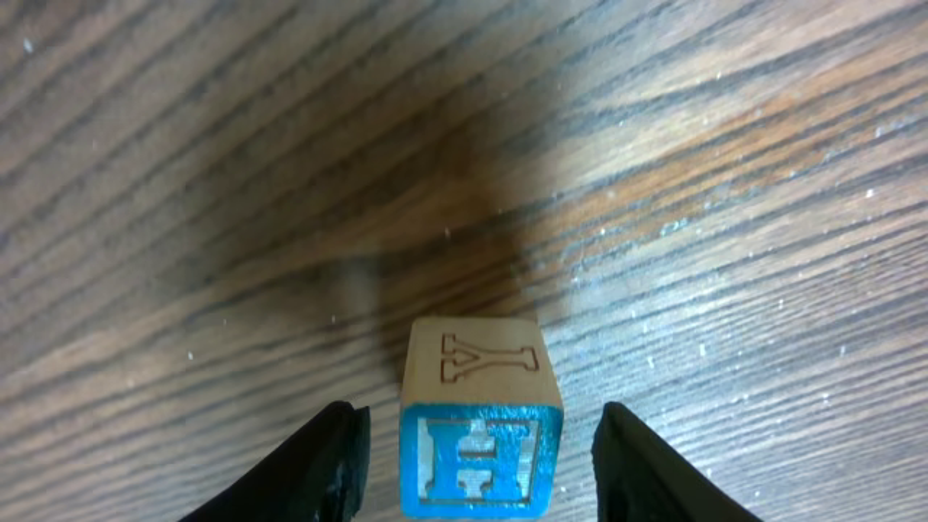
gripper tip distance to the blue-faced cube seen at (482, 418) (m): 0.011
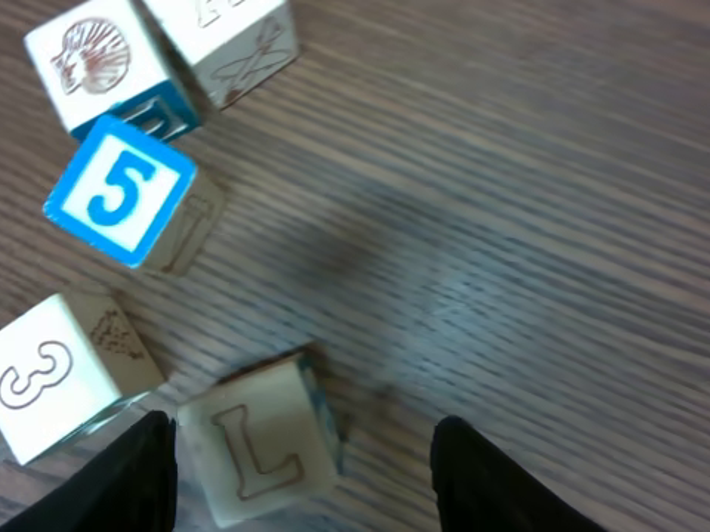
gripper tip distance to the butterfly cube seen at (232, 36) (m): 0.099
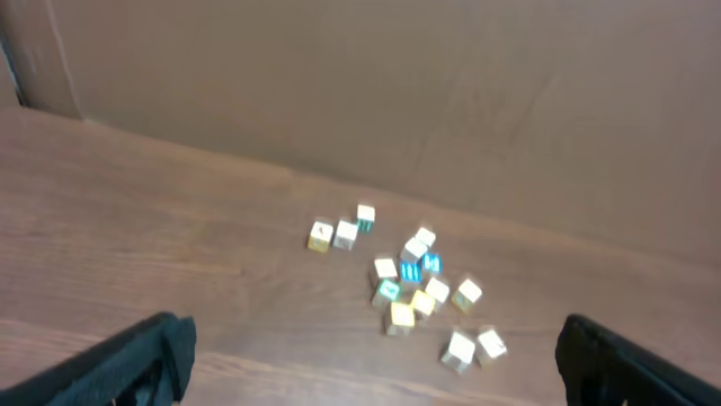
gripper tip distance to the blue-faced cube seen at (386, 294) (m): 0.425
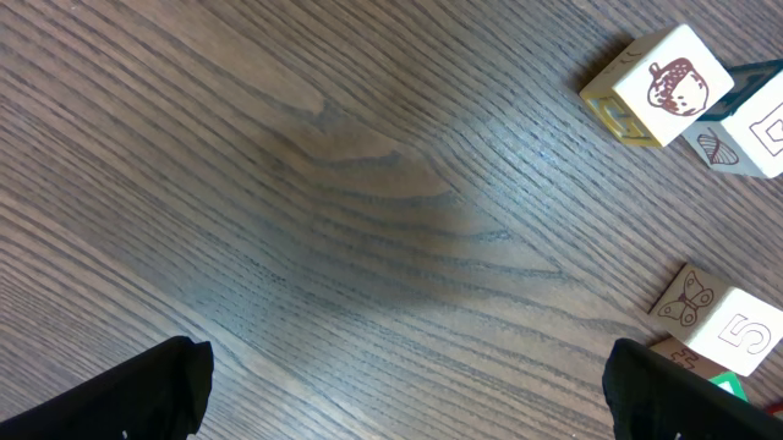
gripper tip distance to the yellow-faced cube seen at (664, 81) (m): 0.134
